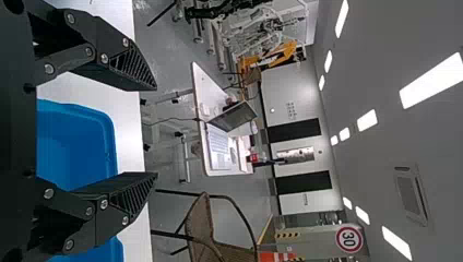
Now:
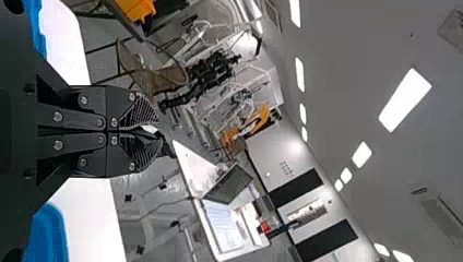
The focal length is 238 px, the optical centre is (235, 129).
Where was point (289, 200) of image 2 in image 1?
[284, 139]
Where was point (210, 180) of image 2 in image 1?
[217, 107]
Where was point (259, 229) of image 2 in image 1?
[248, 158]
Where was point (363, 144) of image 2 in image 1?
[372, 112]
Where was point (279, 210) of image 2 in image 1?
[271, 145]
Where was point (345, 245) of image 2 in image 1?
[318, 190]
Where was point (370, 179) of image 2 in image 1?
[365, 144]
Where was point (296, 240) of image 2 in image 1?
[277, 174]
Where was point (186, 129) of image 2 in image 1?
[206, 45]
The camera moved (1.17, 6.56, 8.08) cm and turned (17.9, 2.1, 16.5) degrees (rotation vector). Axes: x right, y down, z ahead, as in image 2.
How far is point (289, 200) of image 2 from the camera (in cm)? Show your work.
Match in image 1: (284, 139)
Lens distortion: small
Without the rotation = (284, 139) rotated by (-17.9, -2.1, -16.5) degrees = (289, 201)
Shift in y = 201 - 200 = 1 px, too small to triangulate
Depth by eye ≈ 859.7 cm
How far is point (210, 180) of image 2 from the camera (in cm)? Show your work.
Match in image 1: (217, 107)
Lens distortion: small
Without the rotation = (217, 107) rotated by (-17.9, -2.1, -16.5) degrees = (213, 189)
Shift in y = 189 - 180 = 9 px, too small to triangulate
Depth by eye ≈ 138.3 cm
